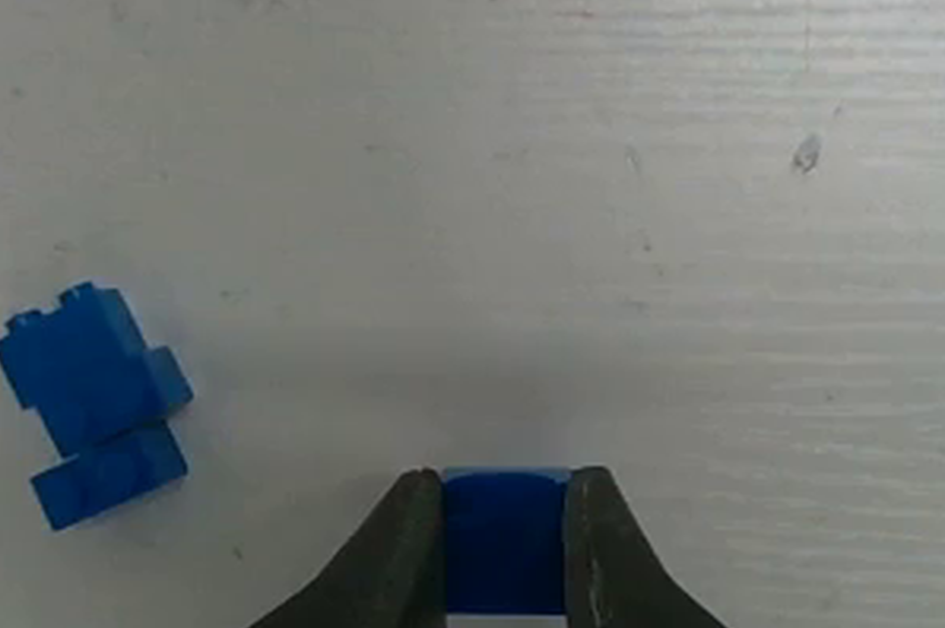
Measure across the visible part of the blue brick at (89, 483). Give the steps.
True size ≈ 1.8 cm
Edges: (41, 505), (174, 446)
Apparent size = √((174 - 41)² + (505 - 446)²) = 145 px
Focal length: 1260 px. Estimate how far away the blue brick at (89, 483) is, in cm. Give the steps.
Depth = focal length × true size / apparent size = 1260 × 1.8 / 145 = 15.6 cm
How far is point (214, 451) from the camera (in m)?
0.17
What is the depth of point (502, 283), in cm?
16.2
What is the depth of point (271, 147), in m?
0.16
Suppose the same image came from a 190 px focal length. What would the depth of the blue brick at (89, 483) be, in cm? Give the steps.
Depth = focal length × true size / apparent size = 190 × 1.8 / 145 = 2.4 cm
